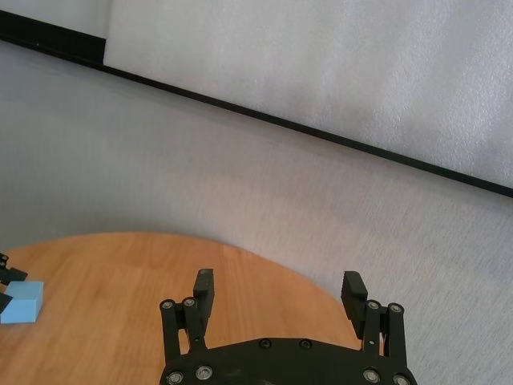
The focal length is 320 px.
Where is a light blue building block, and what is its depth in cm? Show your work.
Position in the image: (22, 310)
Edge pixels: (21, 281), (21, 322)
Size in the image = 322 - 281 = 41 px
True size: about 4.2 cm
Depth = focal length * true size / size in the image = 320 * 4.2 / 41 = 32.8 cm
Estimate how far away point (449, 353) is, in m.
0.51
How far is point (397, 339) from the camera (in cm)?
12.3
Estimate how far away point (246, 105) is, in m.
0.49
